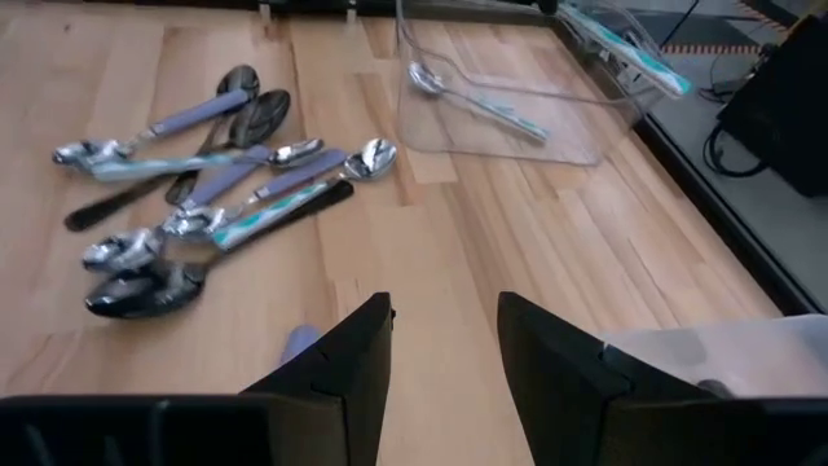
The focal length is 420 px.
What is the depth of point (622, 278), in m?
0.367
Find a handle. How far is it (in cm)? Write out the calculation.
Pixel: (234, 99)
Endpoints: (153, 133), (247, 93)
Size in pixels = √((247 − 153)² + (133 − 93)²) = 102 px
Real size ≈ 9.0 cm
Depth = focal length × real size ÷ size in pixels = 420 × 9.0 ÷ 102 = 37.1 cm
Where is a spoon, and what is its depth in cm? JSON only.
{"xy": [427, 82], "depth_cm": 45.1}
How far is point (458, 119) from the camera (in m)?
0.438
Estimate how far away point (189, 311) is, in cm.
28.2
